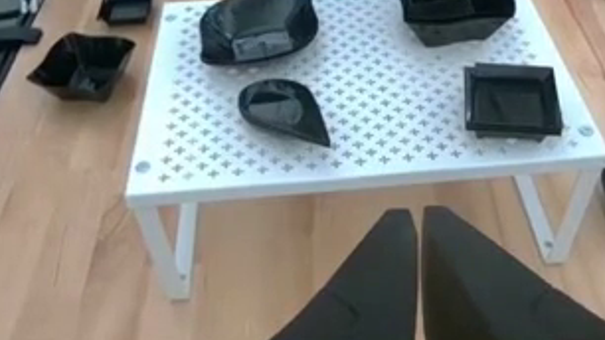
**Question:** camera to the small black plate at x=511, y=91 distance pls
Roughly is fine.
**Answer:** 18 in

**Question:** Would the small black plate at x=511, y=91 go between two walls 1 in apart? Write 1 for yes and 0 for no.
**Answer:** 0

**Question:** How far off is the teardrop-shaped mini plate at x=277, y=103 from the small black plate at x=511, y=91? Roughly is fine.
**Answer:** 6 in

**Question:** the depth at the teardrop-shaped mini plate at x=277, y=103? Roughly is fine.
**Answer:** 17 in

